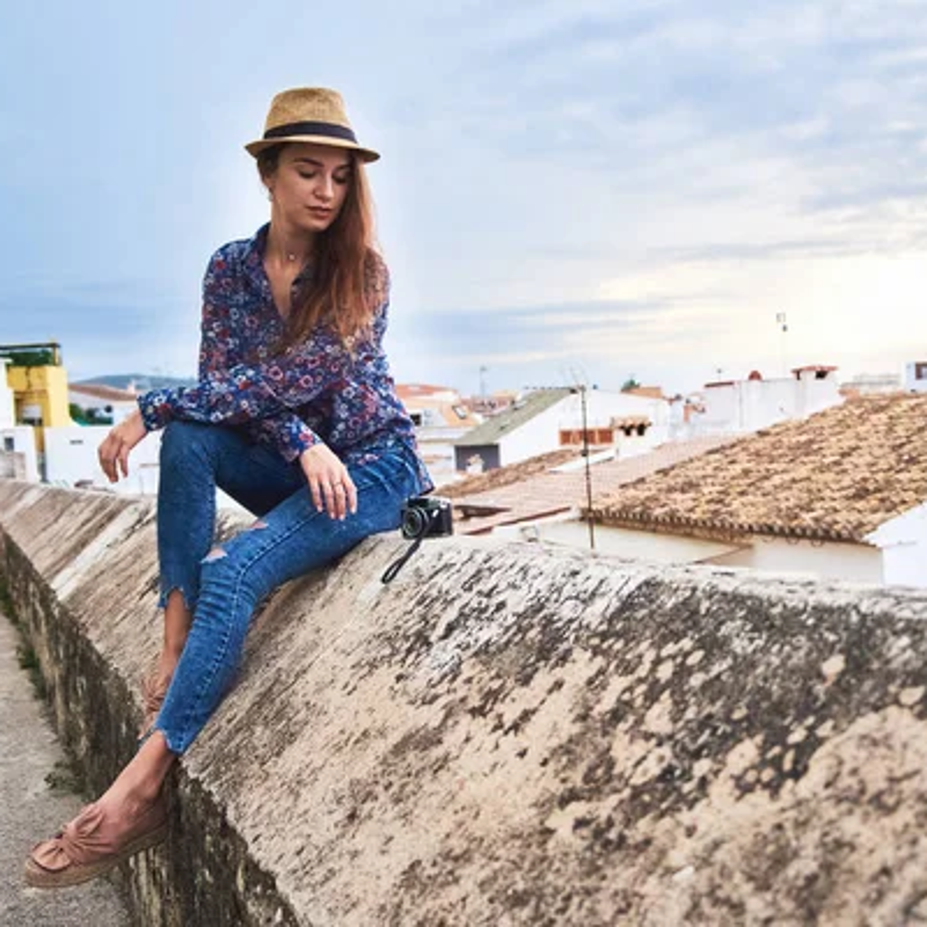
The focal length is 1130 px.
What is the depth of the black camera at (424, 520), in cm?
224.4
